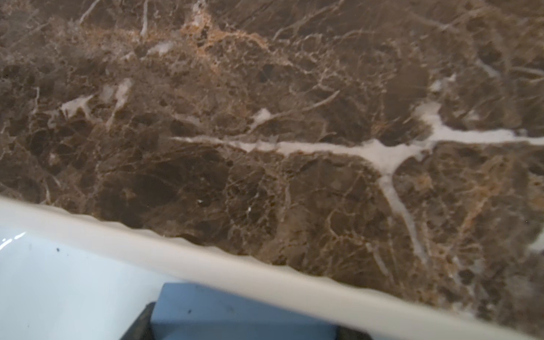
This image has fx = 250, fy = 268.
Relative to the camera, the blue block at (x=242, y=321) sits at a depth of 7.4 centimeters.
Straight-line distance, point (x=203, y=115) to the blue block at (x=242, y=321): 8.8 centimeters.
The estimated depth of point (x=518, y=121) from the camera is 11.8 centimeters.
